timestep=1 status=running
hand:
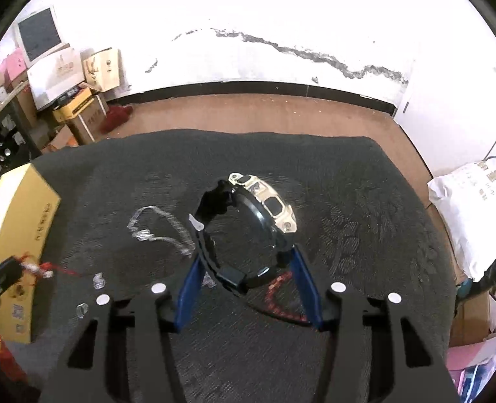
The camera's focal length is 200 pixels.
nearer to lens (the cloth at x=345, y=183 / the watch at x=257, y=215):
the watch
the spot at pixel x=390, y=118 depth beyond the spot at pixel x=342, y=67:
7.1 inches
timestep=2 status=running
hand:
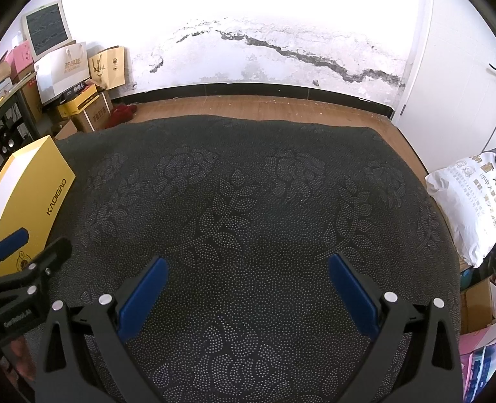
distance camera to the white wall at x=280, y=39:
39.0 inches
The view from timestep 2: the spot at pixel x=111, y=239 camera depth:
8.2 inches
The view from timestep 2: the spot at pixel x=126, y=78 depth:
46.3 inches
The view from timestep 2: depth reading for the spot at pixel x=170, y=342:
5.7 inches
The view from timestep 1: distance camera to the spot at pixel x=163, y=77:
46.7 inches
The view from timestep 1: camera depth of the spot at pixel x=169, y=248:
8.5 inches
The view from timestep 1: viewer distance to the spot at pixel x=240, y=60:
43.8 inches
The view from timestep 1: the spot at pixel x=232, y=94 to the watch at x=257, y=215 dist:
57.6 inches
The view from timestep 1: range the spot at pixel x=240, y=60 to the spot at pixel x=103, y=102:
42.8 inches
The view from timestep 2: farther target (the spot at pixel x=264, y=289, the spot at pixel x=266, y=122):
the spot at pixel x=266, y=122
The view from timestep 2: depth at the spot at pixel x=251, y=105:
49.8 inches
